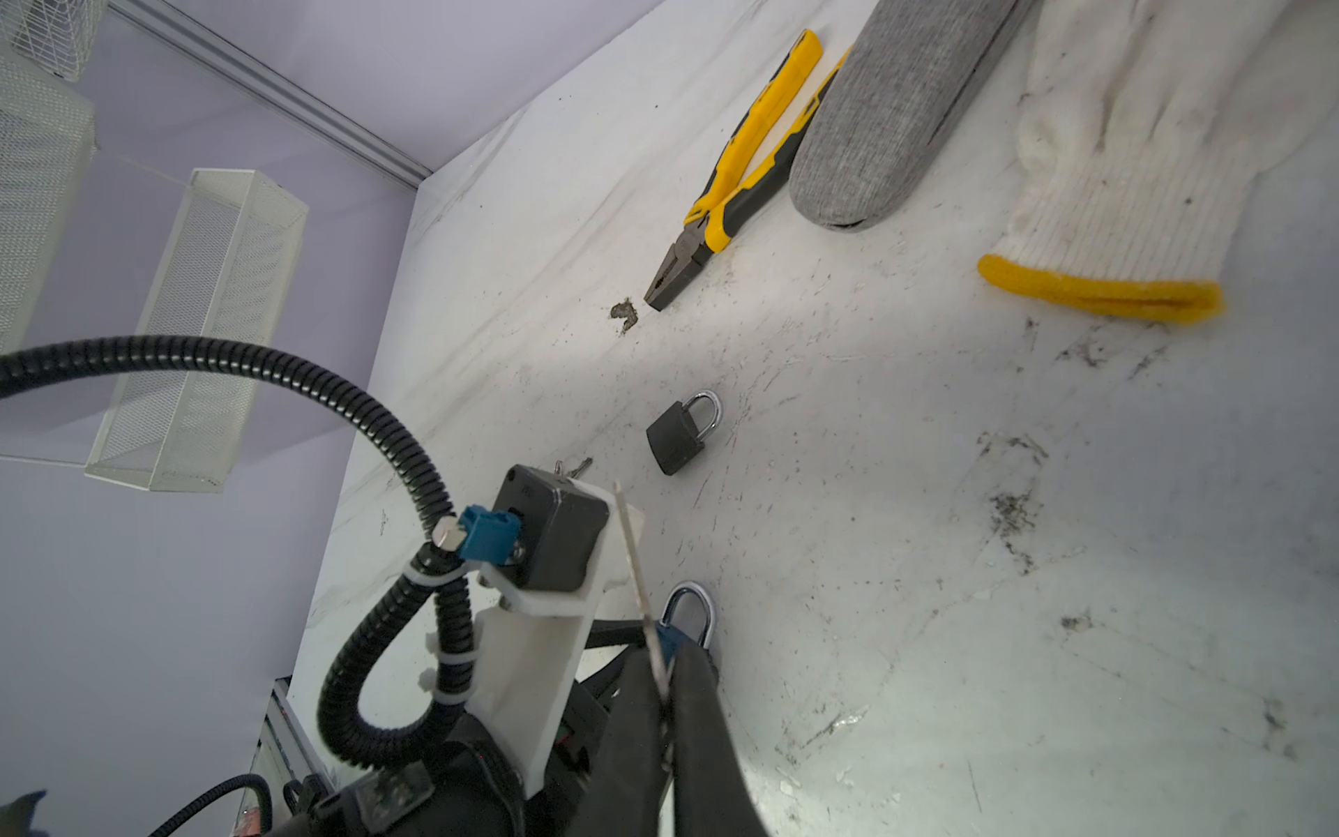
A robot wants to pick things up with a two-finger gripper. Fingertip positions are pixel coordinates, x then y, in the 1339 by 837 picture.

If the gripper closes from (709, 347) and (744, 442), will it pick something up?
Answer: No

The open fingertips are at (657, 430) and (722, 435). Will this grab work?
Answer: No

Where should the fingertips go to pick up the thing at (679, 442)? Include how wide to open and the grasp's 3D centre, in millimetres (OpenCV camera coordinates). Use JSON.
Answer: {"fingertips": [[674, 393], [710, 468]], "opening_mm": 54, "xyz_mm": [18, 13, 278]}

